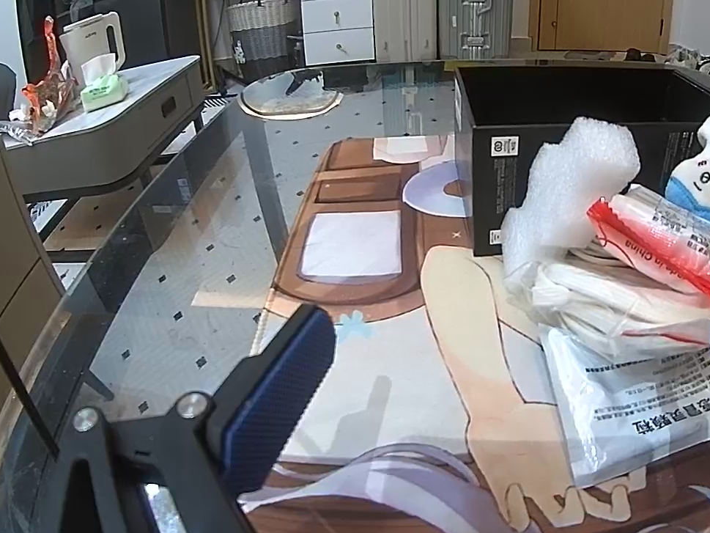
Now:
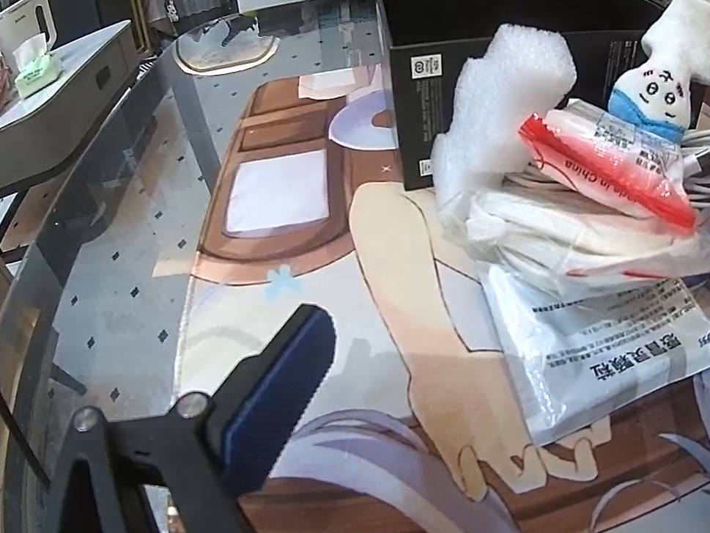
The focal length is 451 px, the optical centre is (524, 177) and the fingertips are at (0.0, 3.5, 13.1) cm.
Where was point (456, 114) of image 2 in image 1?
[530, 192]
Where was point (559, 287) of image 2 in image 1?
[613, 347]
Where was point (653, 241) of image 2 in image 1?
[698, 314]
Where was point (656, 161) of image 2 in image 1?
[705, 244]
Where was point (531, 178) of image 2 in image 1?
[593, 254]
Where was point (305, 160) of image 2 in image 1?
[380, 219]
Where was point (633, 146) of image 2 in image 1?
[685, 229]
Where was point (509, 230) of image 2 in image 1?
[571, 298]
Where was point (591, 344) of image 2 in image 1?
[635, 403]
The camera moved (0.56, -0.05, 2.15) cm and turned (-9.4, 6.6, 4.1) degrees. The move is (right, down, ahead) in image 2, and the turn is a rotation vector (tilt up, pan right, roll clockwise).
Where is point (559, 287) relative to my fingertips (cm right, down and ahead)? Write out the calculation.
In image 1: (613, 347)
Lens distortion: too large to triangulate
Depth ≈ 12.5 cm
Right of the camera = (x − centre x) × depth ÷ focal length = (559 − 524) × 12.5 ÷ 451 = 1.0 cm
Down from the camera = (y − centre y) × depth ÷ focal length = (287 − 177) × 12.5 ÷ 451 = 3.0 cm
From the fingertips = (right, down, depth) − fingertips = (1.0, 3.0, 12.5) − (0.0, 3.5, 13.1) = (1.0, -0.5, -0.6) cm
Between the fingers? yes
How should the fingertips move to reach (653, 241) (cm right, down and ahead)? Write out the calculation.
In image 1: (698, 314)
Lens distortion: too large to triangulate
Depth ≈ 13.2 cm
Right of the camera ≈ 3.9 cm
Down from the camera ≈ 2.0 cm
From the fingertips = (right, down, depth) − fingertips = (3.9, 2.0, 13.2) − (0.0, 3.5, 13.1) = (3.9, -1.5, 0.1) cm
Between the fingers? maybe
